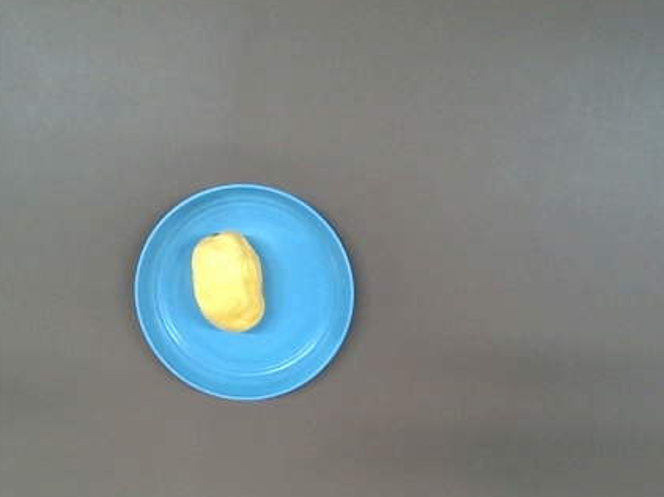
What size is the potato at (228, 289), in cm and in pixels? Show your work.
Physical size ≈ 8.7 cm
Edges: (223, 231), (232, 330)
Size in the image = √((232 - 223)² + (330 - 231)²) = 99 px
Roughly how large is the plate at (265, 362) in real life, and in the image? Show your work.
Physical size ≈ 19.9 cm
Edges: (136, 291), (353, 291)
Size in the image = 353 - 136 = 217 px
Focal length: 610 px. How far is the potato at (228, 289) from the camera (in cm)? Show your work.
Distance = focal length · physical size / size in the image = 610 · 8.7 / 99 = 53.6 cm
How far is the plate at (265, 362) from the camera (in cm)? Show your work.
Distance = focal length · physical size / size in the image = 610 · 19.9 / 217 = 55.9 cm
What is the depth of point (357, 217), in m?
0.56
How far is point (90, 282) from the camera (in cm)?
57.4
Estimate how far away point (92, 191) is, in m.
0.56
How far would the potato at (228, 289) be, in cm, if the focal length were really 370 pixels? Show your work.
Distance = focal length · physical size / size in the image = 370 · 8.7 / 99 = 32.5 cm
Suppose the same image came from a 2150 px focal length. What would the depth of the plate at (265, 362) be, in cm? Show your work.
Distance = focal length · physical size / size in the image = 2150 · 19.9 / 217 = 197.2 cm
